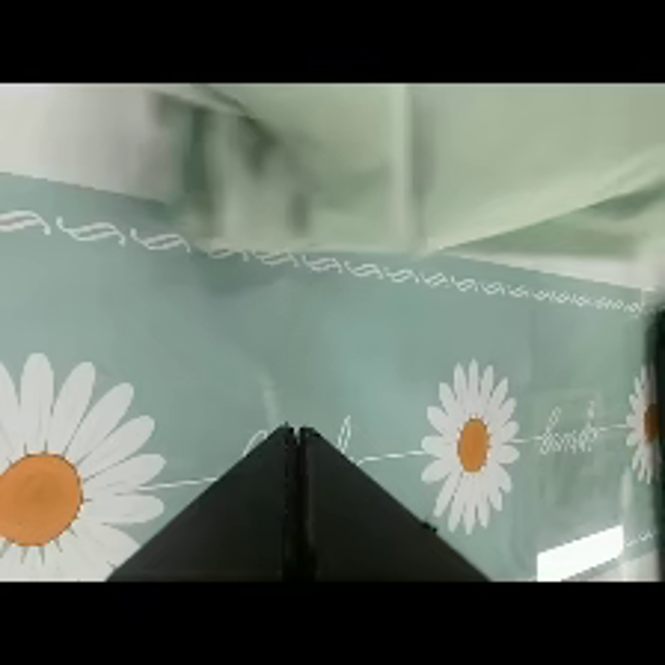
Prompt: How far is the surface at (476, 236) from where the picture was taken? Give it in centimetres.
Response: 50 cm.

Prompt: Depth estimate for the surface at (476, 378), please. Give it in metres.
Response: 0.50 m.

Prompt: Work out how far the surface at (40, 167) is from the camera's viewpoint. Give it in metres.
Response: 0.29 m.

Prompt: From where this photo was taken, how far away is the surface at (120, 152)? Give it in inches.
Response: 12 in.

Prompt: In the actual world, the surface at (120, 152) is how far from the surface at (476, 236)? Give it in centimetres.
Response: 27 cm.

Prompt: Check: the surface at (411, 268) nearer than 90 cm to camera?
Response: Yes.

